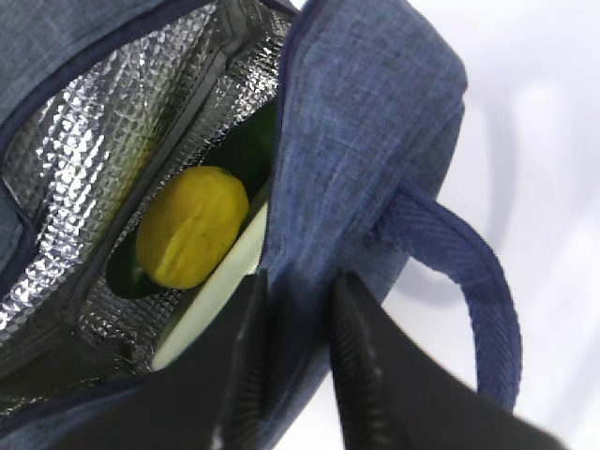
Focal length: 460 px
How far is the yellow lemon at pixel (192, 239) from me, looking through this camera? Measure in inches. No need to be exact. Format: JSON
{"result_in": 8}
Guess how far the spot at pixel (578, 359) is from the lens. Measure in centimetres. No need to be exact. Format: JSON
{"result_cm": 24}
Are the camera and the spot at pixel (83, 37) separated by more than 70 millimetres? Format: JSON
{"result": true}
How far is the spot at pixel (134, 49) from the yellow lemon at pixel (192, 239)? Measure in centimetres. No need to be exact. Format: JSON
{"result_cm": 8}
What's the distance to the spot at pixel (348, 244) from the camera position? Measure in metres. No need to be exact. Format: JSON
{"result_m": 0.11}
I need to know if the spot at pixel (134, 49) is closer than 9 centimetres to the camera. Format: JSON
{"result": false}
